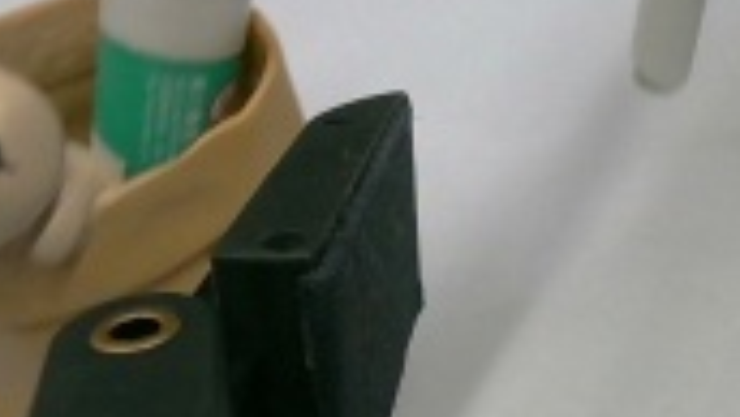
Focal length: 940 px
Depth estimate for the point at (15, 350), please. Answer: Close to 17.3 cm.
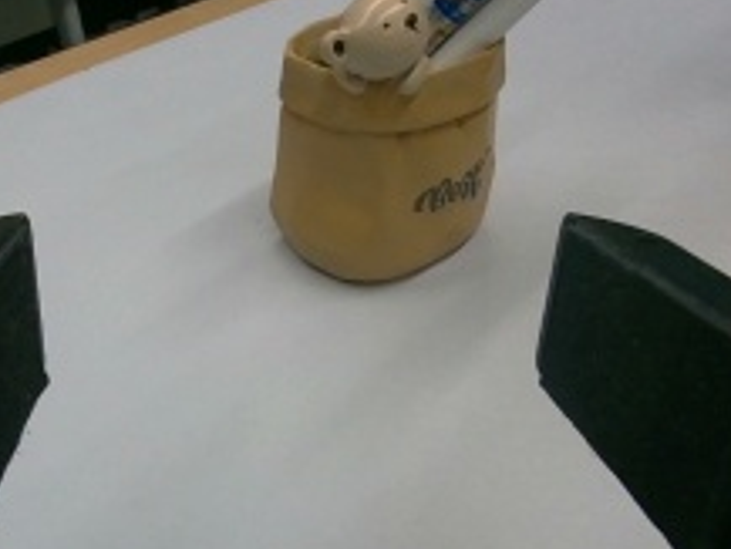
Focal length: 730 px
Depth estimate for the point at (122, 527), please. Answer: Close to 19.0 cm.
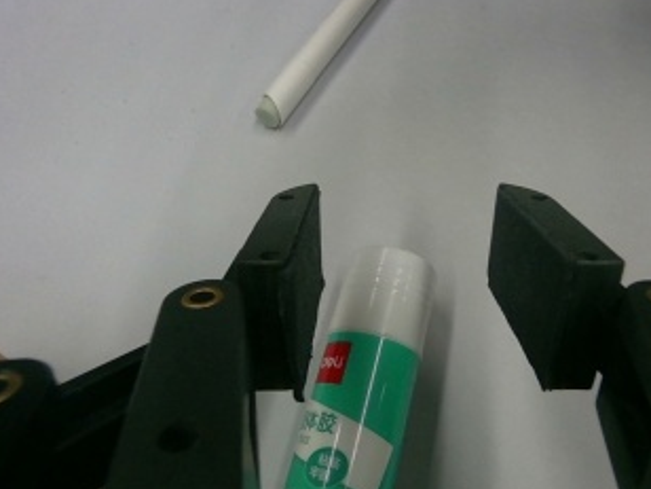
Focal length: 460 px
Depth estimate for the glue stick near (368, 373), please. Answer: Close to 11.0 cm.
